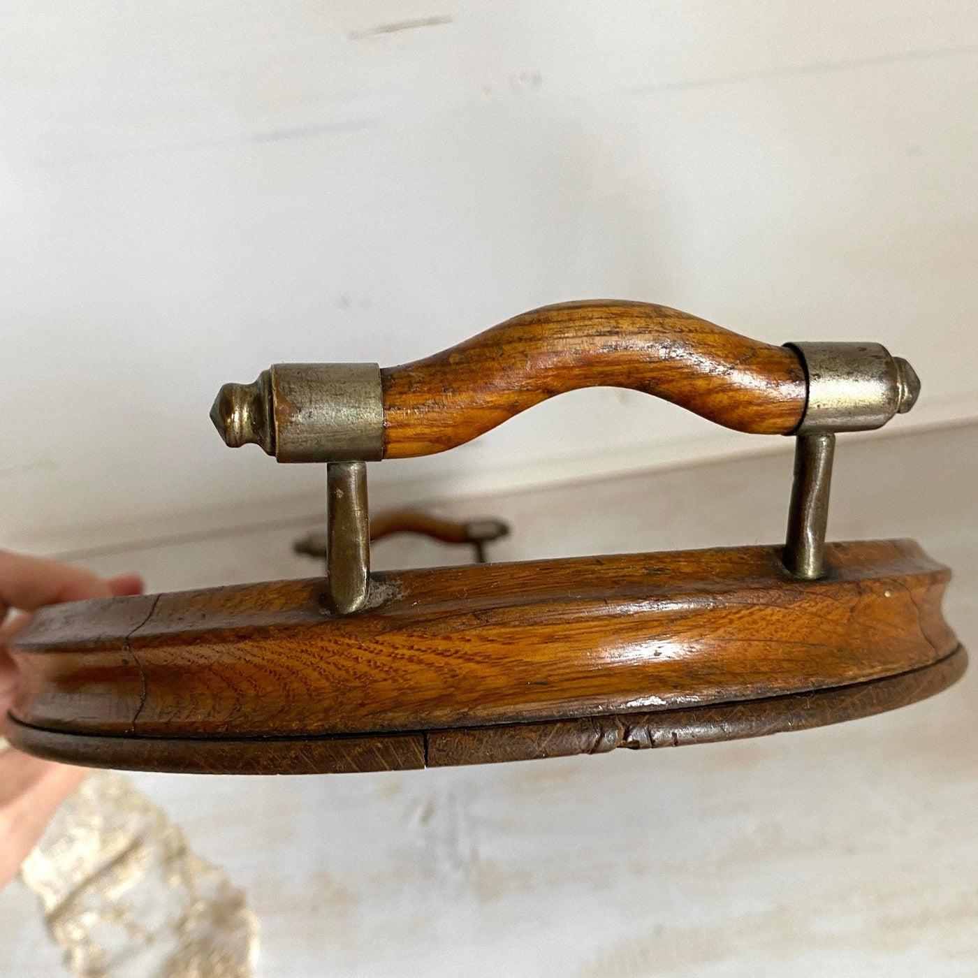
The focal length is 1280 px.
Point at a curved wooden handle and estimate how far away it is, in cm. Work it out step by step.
Pixel: (589, 360)
Edges: (383, 386), (797, 360)
Span in the image = sqrt((797 - 383)**2 + (386 - 360)**2) = 415 px
Actual span ~ 8.8 cm
Distance from the camera = focal length * actual span / span in the image = 1280 * 8.8 / 415 = 27.1 cm
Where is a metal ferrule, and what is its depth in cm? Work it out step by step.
Pixel: (306, 413)
Edges: (210, 413), (383, 413)
Span in the image = 383 - 210 = 173 px
Actual span ~ 3.6 cm
Distance from the camera = focal length * actual span / span in the image = 1280 * 3.6 / 173 = 26.6 cm
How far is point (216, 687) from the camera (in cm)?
27.2
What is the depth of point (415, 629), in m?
0.27
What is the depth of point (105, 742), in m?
0.28
